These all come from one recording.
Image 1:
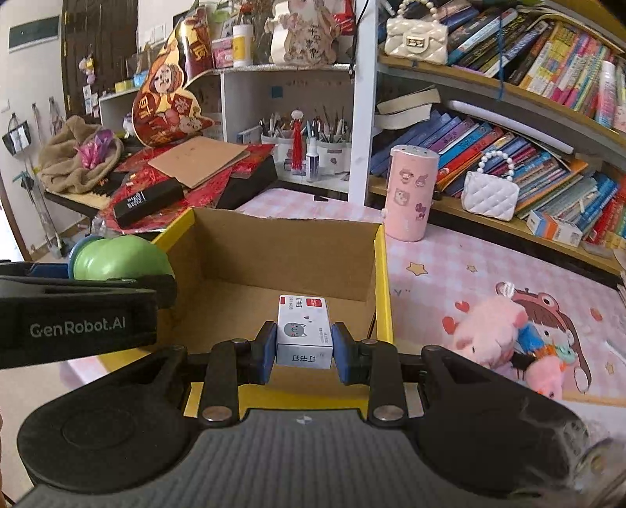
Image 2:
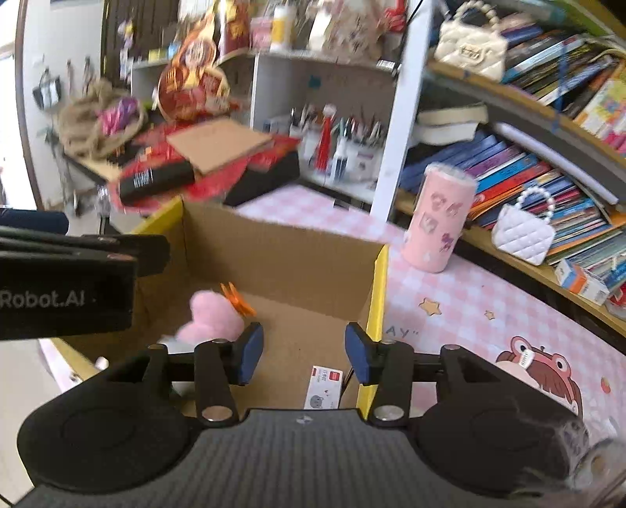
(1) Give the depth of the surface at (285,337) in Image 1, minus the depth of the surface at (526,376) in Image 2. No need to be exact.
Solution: -83 millimetres
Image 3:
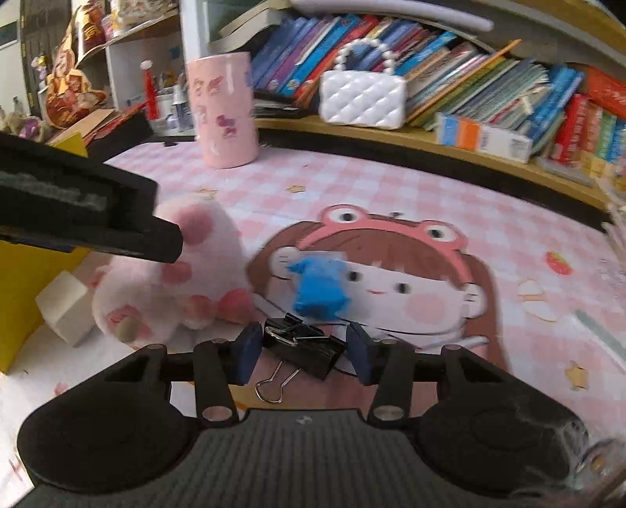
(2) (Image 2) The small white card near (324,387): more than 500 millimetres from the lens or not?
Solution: No
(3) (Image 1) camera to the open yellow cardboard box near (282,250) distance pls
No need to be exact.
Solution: ~371 millimetres
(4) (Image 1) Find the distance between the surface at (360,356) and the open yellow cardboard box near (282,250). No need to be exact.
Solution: ~284 millimetres
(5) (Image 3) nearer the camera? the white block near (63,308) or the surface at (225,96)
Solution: The white block near (63,308)
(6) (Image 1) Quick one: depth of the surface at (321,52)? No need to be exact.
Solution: ~509 millimetres
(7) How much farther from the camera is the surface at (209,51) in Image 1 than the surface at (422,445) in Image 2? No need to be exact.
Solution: 610 millimetres
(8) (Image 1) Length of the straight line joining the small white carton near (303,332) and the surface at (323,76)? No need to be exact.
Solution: ~890 millimetres
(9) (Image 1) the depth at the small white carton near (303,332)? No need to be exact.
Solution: ~125 millimetres
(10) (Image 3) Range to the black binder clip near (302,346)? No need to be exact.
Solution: ~143 millimetres
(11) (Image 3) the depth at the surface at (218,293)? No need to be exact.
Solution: ~158 millimetres
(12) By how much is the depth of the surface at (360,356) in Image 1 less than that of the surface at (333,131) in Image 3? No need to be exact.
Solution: 318 millimetres
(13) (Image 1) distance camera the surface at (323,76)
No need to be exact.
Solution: ~777 millimetres
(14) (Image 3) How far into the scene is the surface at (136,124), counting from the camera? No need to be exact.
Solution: ~564 millimetres
